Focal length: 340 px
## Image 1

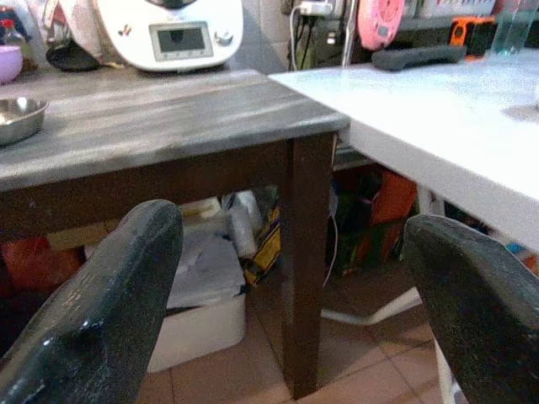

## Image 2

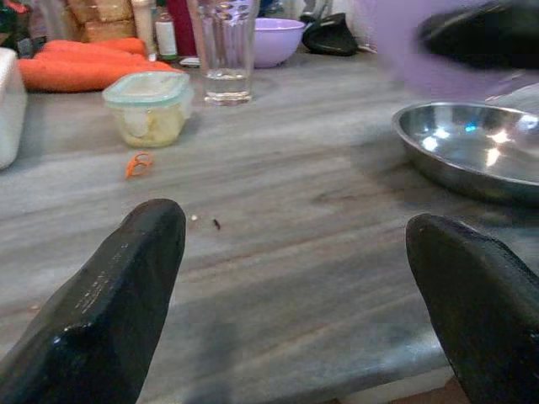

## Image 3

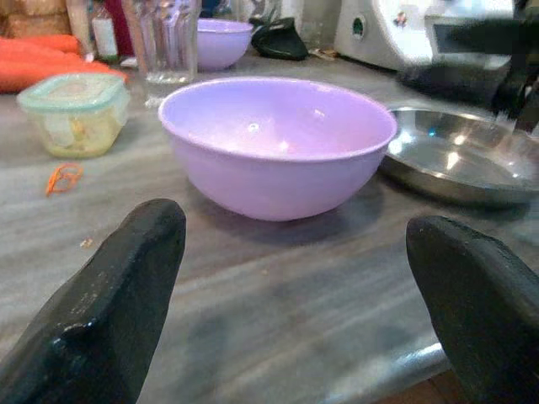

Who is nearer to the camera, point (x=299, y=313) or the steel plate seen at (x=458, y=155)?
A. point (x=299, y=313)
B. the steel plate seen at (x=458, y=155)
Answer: A.
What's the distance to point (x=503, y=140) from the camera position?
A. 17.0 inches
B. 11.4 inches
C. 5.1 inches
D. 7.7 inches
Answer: B.
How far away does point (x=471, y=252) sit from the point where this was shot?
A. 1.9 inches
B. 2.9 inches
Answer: B.
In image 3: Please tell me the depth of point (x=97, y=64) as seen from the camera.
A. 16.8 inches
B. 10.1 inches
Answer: A.
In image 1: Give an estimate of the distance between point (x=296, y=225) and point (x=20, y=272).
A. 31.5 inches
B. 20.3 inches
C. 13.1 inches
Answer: A.
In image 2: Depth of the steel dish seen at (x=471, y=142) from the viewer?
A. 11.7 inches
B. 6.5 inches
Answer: A.
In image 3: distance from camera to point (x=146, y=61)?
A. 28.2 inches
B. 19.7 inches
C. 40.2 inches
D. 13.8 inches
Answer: D.
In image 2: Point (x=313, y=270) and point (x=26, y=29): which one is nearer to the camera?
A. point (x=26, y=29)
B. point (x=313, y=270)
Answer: B.
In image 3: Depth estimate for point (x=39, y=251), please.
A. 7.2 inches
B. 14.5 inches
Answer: A.
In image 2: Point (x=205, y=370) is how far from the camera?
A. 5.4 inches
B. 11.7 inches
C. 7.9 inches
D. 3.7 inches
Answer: A.
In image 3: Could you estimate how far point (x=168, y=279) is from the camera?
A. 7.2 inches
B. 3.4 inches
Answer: B.
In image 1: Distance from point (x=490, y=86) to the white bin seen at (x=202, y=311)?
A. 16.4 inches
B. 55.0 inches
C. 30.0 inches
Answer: C.
